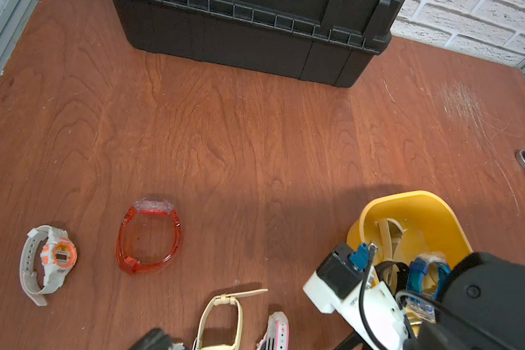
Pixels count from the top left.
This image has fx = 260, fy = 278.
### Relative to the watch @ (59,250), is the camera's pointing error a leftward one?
No.

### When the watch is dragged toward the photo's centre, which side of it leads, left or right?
Right.

